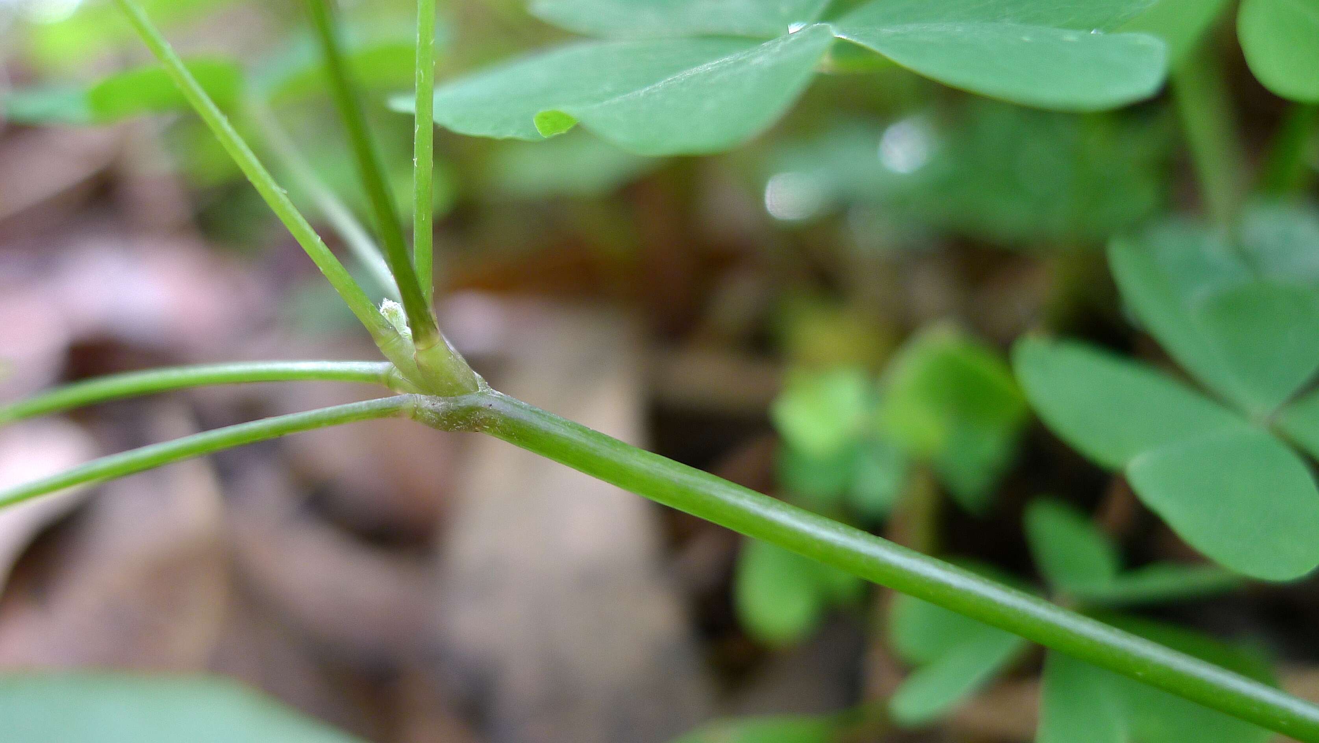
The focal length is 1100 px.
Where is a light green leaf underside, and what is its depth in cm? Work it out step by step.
Position in the image: (641, 93)
Edges: (436, 108), (811, 73)
Size in the image = sqrt((811 - 436)^2 + (108 - 73)^2) = 377 px
Actual size: about 1.4 cm
Distance = focal length * actual size / size in the image = 1100 * 1.4 / 377 = 4.1 cm
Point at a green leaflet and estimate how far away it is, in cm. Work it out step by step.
Position in the image: (1103, 565)
Edges: (1026, 536), (1237, 586)
Size in the image = sqrt((1237 - 1026)^2 + (586 - 536)^2) = 217 px
Actual size: about 1.2 cm
Distance = focal length * actual size / size in the image = 1100 * 1.2 / 217 = 6.1 cm
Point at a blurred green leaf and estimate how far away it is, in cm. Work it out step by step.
Position in the image: (954, 411)
Edges: (919, 334), (987, 504)
Size in the image = sqrt((987 - 919)^2 + (504 - 334)^2) = 183 px
Actual size: about 1.2 cm
Distance = focal length * actual size / size in the image = 1100 * 1.2 / 183 = 7.2 cm
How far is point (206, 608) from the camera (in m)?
0.082
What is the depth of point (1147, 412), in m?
0.053
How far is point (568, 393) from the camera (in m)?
0.102
